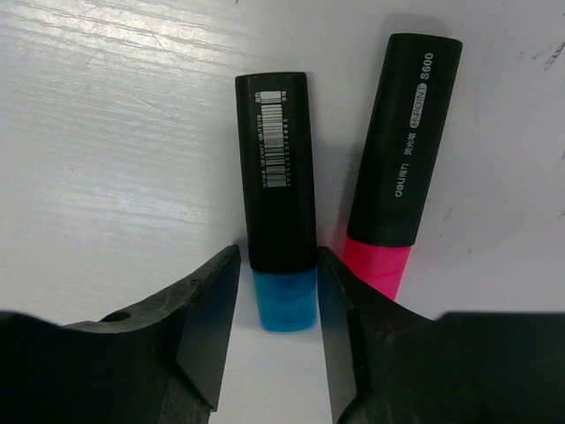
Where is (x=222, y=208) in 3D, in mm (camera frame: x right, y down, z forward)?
(-27, -1, 139)

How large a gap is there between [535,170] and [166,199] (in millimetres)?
146

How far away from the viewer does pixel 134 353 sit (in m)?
0.051

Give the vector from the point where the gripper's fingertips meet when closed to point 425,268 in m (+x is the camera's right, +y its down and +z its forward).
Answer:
(0.066, 0.007, 0.005)

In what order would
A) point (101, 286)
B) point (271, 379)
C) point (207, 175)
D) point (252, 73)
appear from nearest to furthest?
point (252, 73) → point (207, 175) → point (101, 286) → point (271, 379)

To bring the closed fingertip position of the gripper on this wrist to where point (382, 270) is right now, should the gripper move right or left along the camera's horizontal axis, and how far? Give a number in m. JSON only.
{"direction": "right", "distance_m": 0.042}

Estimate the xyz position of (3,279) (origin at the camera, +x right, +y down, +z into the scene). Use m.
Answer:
(-0.125, 0.031, 0.150)

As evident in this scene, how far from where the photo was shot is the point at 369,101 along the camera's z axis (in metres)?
0.123

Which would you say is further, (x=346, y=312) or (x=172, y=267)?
(x=172, y=267)

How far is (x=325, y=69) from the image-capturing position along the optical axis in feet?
0.386

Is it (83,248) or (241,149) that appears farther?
(83,248)

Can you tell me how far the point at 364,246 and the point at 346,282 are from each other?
0.108 ft

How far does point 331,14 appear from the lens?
11.1 cm

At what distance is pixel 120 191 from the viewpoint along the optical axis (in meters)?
0.134

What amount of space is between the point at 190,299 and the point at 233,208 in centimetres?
5.7

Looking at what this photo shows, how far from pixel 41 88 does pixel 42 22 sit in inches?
0.82

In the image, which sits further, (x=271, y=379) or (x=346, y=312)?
(x=271, y=379)

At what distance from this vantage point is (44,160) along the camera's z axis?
0.420 feet

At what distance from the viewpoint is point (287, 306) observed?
142 mm

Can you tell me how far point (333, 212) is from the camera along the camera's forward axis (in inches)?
5.54

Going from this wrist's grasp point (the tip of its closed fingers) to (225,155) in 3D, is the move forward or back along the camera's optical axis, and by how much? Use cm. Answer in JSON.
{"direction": "back", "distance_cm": 2.0}

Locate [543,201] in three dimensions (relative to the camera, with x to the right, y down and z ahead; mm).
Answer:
(105, -3, 142)

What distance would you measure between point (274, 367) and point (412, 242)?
98mm

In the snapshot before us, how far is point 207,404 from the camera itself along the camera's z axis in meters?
0.093

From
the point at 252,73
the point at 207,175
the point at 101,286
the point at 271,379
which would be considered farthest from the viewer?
the point at 271,379

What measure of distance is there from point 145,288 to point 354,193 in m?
0.101

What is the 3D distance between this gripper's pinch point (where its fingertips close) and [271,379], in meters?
0.077
